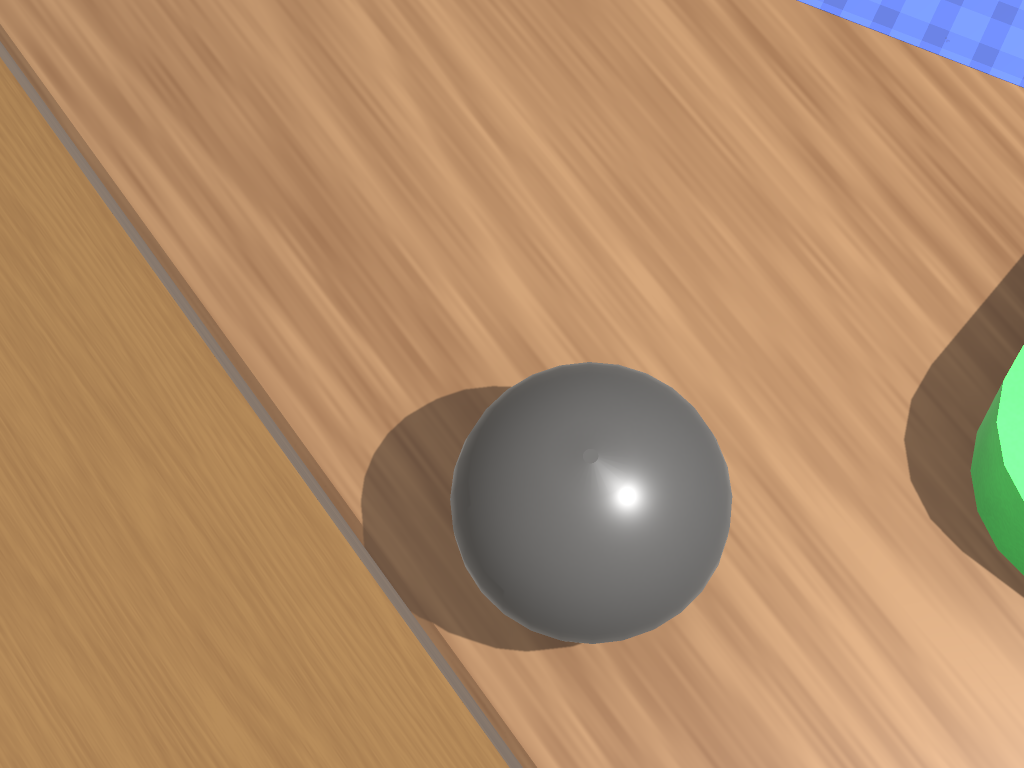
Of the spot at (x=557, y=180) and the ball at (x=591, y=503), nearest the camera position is the ball at (x=591, y=503).
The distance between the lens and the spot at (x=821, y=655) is thirty-seven centimetres.
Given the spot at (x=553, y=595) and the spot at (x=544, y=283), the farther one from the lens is the spot at (x=544, y=283).
